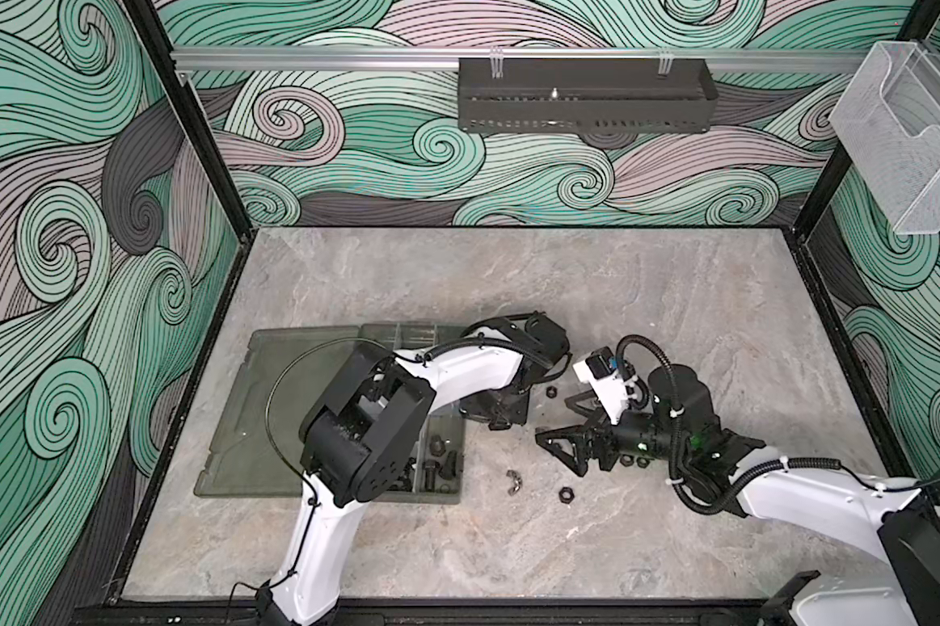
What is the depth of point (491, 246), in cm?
120.8
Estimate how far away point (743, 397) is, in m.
0.987
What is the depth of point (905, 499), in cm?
47.5
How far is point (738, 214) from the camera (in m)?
1.263
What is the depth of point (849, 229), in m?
1.125
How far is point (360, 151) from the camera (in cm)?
114.8
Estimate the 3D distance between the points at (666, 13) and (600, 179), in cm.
34.8
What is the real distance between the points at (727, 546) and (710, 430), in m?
0.262
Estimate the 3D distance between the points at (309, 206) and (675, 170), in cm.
75.7
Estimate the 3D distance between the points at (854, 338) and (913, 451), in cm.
22.8
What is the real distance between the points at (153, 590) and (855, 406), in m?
1.097
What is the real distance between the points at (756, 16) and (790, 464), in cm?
70.9
